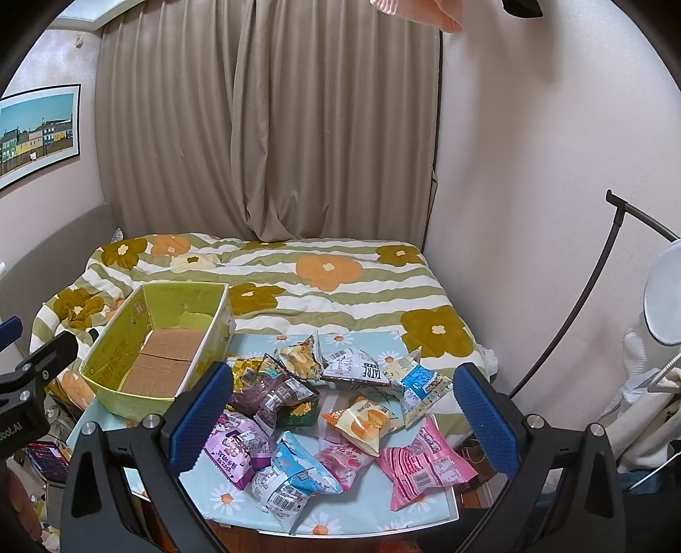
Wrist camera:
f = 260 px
Which one's further back, the point at (159, 112) or the point at (428, 399)? Tell me briefly. The point at (159, 112) is deeper.
Which one's further back, the point at (382, 383) or the point at (501, 446)? Tell me briefly. The point at (382, 383) is deeper.
Which one's further back, the point at (268, 257) or the point at (434, 254)? Tell me briefly. The point at (434, 254) is deeper.
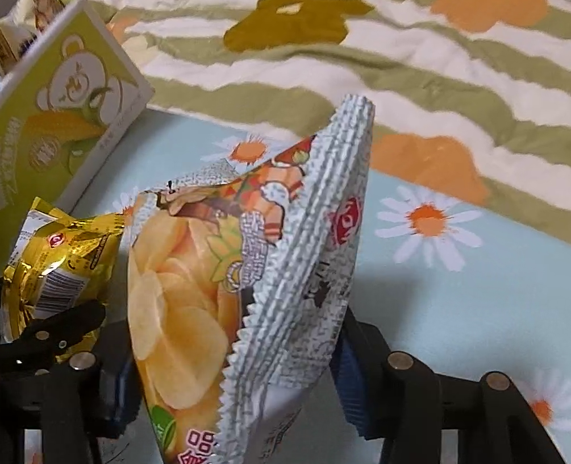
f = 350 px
Which one's further back, the point at (462, 415) or the point at (365, 215)? Tell me briefly. The point at (365, 215) is deeper.
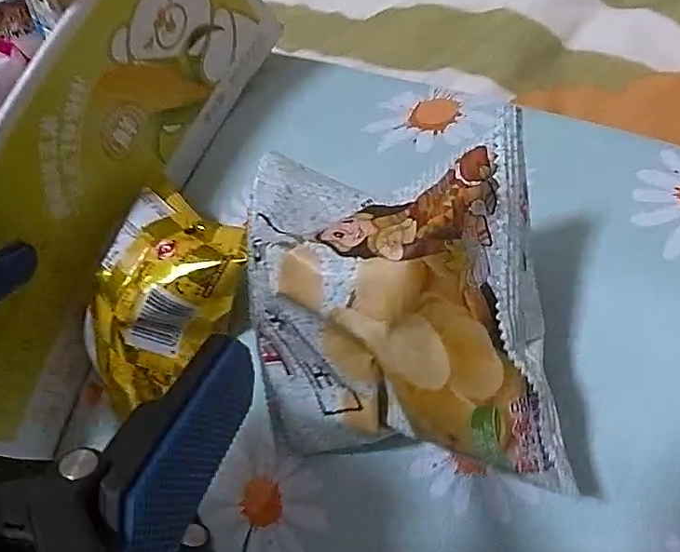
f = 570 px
Which one's further back, the point at (367, 126) or the point at (308, 283)? Tell me briefly. The point at (367, 126) is deeper.
